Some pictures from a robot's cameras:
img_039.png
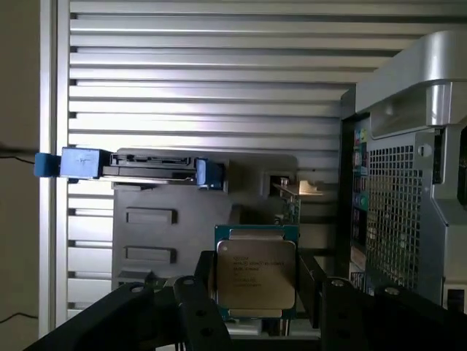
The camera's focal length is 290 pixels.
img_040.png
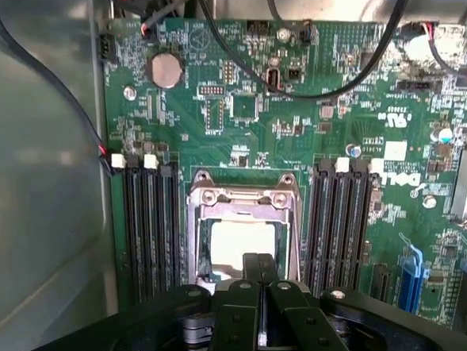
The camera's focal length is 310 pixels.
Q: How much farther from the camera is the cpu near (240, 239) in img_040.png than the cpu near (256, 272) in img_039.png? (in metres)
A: 0.062 meters
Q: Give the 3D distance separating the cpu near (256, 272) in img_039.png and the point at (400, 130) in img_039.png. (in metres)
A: 0.173 meters
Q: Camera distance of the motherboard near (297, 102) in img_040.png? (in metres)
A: 0.192 meters
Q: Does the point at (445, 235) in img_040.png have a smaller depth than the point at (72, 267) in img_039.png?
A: Yep
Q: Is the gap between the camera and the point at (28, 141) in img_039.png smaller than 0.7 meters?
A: Nope
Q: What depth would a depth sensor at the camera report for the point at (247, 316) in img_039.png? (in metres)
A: 0.146 meters
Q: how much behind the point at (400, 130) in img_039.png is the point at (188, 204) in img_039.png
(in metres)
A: 0.112 meters
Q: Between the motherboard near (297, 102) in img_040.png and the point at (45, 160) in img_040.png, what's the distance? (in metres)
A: 0.142 meters
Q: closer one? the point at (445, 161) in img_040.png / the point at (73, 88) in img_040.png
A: The point at (73, 88) in img_040.png
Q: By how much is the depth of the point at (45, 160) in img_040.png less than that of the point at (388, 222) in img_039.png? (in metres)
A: 0.098 meters
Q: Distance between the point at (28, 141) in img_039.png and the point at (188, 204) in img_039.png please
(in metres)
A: 1.224 meters
